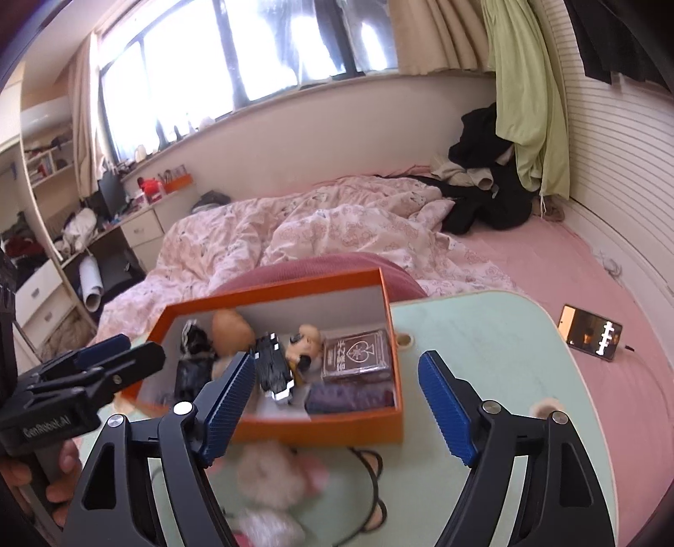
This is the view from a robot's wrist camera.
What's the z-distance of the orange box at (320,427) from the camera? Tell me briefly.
Estimated at 0.132 m.
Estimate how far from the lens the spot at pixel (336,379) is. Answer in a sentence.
The depth is 0.195 m.
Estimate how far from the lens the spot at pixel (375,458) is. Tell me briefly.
Approximately 0.156 m.
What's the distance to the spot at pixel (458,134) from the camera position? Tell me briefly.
Close to 1.048 m.
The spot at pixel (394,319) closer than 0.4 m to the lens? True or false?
True.
